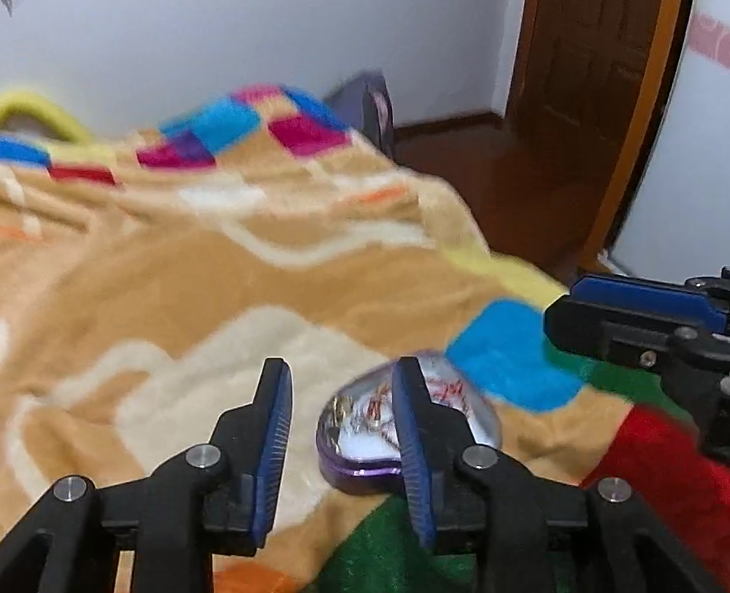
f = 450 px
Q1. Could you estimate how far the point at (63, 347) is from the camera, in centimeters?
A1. 27.5 cm

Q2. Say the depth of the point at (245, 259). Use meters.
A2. 0.354 m

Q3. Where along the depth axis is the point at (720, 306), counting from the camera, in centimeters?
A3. 12.5 cm

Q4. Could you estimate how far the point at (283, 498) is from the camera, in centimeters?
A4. 23.0 cm

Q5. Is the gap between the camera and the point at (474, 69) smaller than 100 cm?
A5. Nope

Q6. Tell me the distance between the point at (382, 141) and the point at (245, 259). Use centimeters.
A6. 118.6 cm

